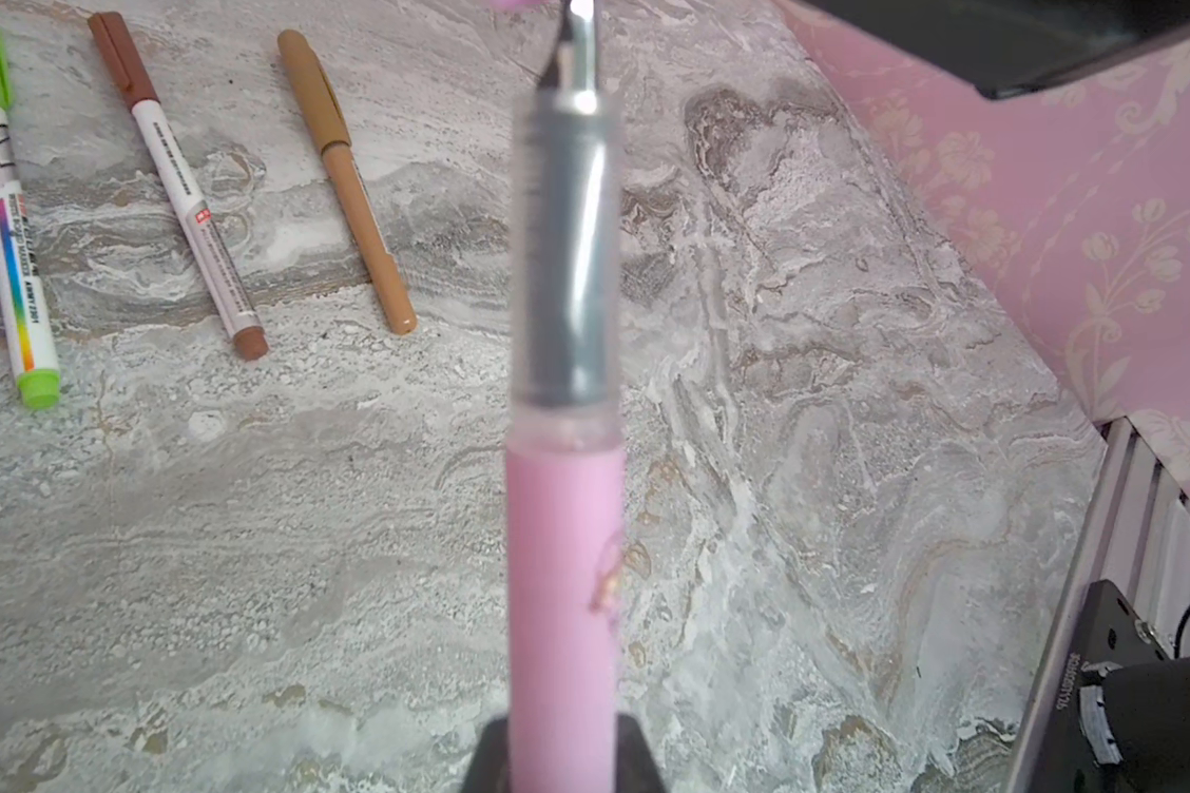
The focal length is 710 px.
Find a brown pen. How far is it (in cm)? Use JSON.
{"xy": [303, 65], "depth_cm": 30.5}
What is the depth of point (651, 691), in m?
0.267
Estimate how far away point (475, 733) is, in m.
0.228
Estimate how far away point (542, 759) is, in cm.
6.9
